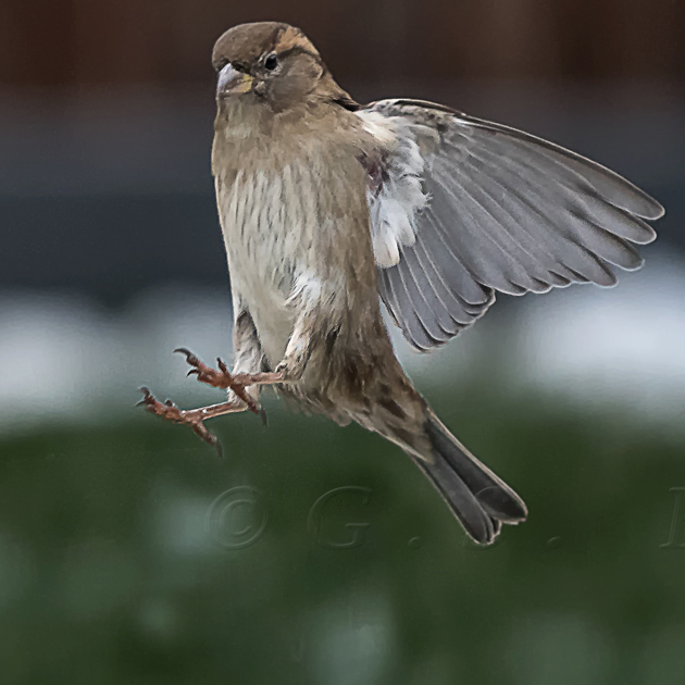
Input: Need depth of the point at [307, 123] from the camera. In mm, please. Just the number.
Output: 650
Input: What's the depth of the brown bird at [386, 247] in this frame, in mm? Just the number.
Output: 656
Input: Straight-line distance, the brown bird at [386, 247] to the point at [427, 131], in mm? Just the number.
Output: 33
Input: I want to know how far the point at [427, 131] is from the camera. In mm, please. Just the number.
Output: 647
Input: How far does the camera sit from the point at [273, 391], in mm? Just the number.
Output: 621
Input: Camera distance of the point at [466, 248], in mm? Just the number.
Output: 634
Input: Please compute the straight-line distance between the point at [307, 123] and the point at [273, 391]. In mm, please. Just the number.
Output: 75
